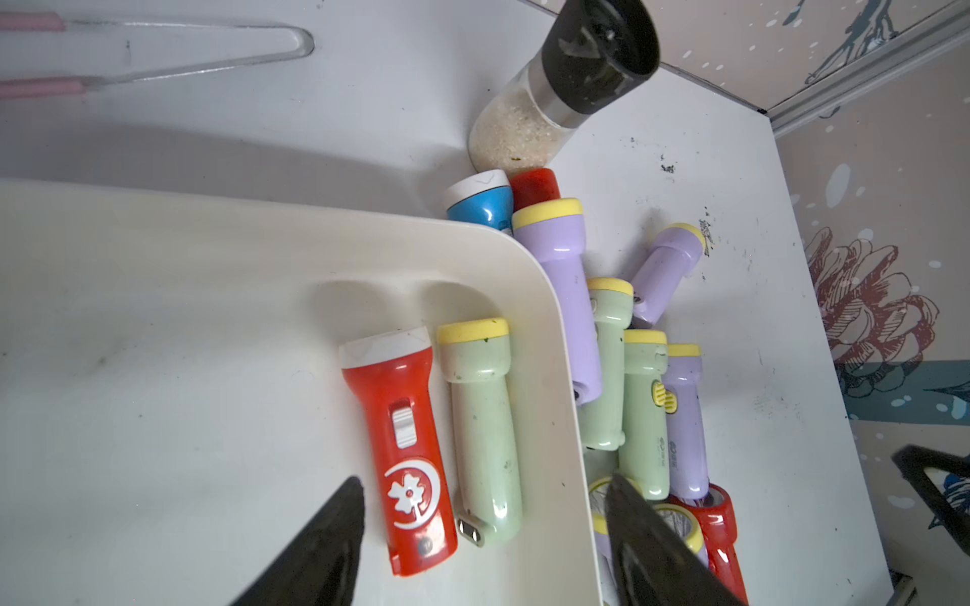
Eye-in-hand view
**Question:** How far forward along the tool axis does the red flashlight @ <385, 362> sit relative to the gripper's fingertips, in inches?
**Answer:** Still 2.9 inches.

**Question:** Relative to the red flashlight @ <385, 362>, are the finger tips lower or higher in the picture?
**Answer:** The finger tips are lower in the picture.

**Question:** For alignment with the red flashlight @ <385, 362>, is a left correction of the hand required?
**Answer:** yes

